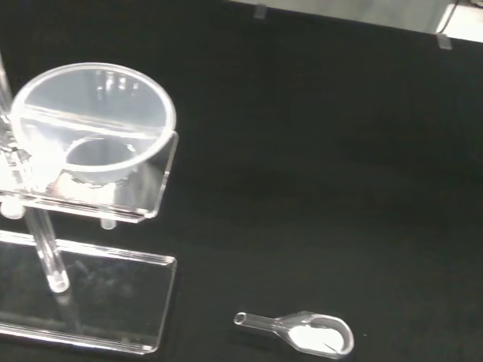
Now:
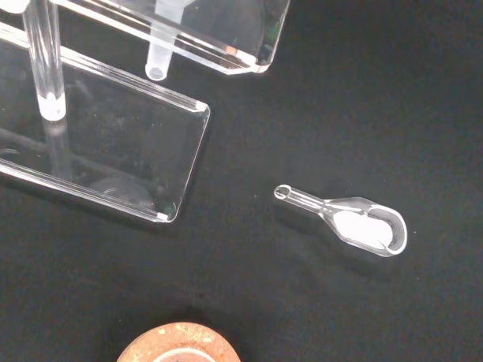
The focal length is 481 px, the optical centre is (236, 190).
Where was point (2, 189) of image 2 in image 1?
[23, 349]
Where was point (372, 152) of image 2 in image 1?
[315, 273]
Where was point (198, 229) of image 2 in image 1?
[176, 358]
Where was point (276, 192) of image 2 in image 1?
[235, 319]
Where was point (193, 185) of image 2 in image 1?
[169, 323]
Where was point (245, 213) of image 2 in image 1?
[213, 339]
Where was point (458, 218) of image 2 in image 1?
[400, 316]
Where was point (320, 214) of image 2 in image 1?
[275, 332]
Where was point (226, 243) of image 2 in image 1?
out of view
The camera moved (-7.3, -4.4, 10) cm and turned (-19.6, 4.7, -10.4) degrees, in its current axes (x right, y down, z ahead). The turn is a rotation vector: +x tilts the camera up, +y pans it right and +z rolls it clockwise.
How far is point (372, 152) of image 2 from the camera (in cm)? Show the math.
Match in image 1: (315, 273)
Lens distortion: small
Corrected for the turn = (315, 273) rotated by (19.6, -4.7, 10.4) degrees = (273, 117)
Parallax in x = 273 − 372 = -99 px
Pixels from centre = 273 − 236 = 37 px
Depth = (focal length × move right − pixels from centre × move ahead) ÷ parallax = (481 × (-7.3) − 37 × 10) ÷ (-99) = (-3511.3 − 370) ÷ (-99) = -3881.3 ÷ (-99) = 39.2 cm
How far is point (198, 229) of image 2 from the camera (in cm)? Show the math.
Match in image 1: (176, 358)
Lens distortion: small
Corrected for the turn = (176, 358) rotated by (19.6, -4.7, 10.4) degrees = (126, 173)
Parallax in x = 126 − 198 = -72 px
Pixels from centre = 126 − 236 = -110 px
Depth = (focal length × move right − pixels from centre × move ahead) ÷ parallax = (481 × (-7.3) − (-110) × 10) ÷ (-72) = (-3511.3 − (-1100)) ÷ (-72) = -2411.3 ÷ (-72) = 33.5 cm
